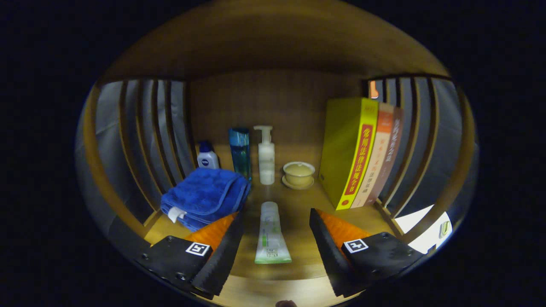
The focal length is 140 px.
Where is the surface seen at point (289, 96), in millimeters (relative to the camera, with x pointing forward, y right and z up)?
(335, 36, 190)

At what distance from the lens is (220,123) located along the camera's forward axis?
370mm

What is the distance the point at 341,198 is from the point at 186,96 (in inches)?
20.72

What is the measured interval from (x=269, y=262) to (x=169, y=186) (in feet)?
1.013

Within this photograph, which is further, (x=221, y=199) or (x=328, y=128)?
(x=328, y=128)

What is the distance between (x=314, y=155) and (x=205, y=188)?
1.022 ft

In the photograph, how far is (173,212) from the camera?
20.7 centimetres

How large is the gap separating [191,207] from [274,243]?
0.172 meters

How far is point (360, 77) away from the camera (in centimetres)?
27.7

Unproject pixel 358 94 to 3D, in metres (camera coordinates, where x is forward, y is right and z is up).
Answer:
(0.316, 0.242, 0.216)

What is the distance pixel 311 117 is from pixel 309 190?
0.754 ft

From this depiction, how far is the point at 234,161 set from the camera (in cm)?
36.0

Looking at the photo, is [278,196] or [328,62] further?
[278,196]

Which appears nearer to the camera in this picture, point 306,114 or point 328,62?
point 328,62

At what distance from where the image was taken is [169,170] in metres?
0.283

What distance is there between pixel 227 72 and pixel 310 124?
290 millimetres

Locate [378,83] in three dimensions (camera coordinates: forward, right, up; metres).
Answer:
(0.239, 0.269, 0.228)

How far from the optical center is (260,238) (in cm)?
20.7

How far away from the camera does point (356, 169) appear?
0.789 feet

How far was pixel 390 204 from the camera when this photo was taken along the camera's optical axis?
23.2 centimetres

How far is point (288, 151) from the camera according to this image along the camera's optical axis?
40.5 centimetres
